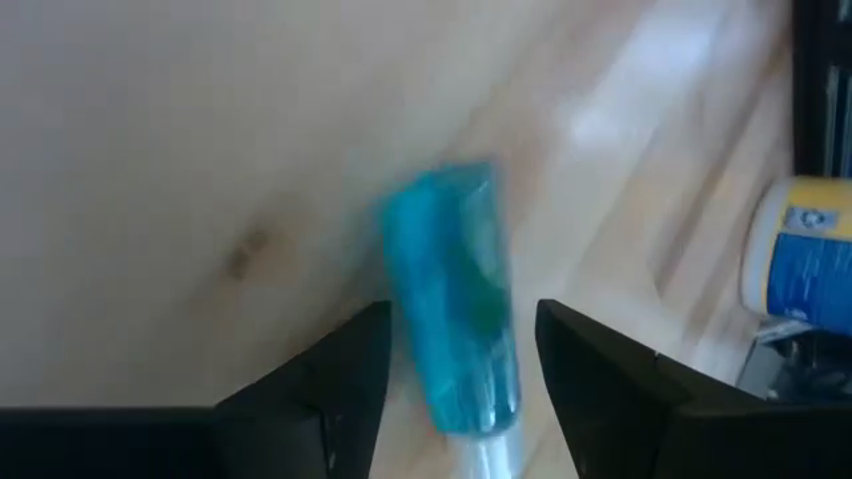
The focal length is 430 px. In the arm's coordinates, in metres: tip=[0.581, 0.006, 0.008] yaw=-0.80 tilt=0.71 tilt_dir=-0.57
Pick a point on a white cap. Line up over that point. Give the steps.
White cap: at (489, 457)
Where the gripper would land: (468, 318)
Gap right in the picture ≈ 0.029 m
Gap up in the picture ≈ -0.066 m
Picture right, in the arm's axes = (cos(yaw), sin(yaw)) = (cos(-0.80), sin(-0.80)) = (0.697, -0.717)
Picture up, in the arm's axes = (-sin(yaw), cos(yaw)) = (0.717, 0.697)
Move = gap right · picture right + gap up · picture up = 0.029 · (0.697, -0.717) + (-0.066) · (0.717, 0.697) = (-0.027, -0.067) m
Goal = tip + move = (0.581, 0.006) + (-0.027, -0.067) = (0.554, -0.061) m
Distance to move = √((-0.027)² + (-0.067)²) = 0.072 m
Already lined up (within 0.02 m)? 0.072 ≥ 0.02, so no
